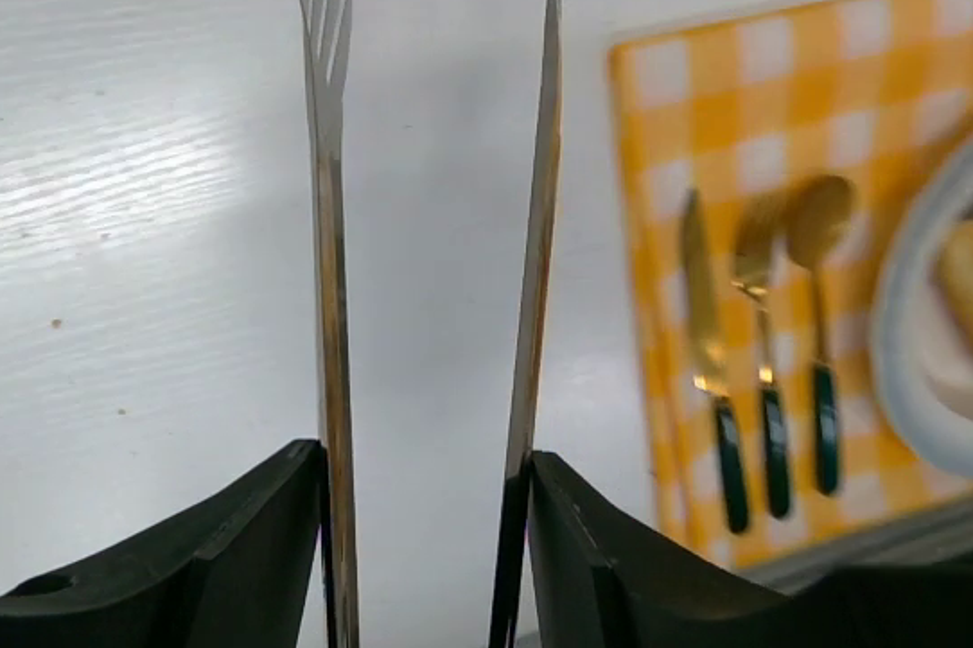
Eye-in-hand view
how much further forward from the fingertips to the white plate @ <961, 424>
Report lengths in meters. Roughly 0.147 m
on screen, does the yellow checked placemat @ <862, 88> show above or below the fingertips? Above
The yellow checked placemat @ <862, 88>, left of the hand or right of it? Right
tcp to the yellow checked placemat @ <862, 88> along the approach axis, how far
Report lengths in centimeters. Roughly 24.0 cm
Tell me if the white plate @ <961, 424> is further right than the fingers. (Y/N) Y
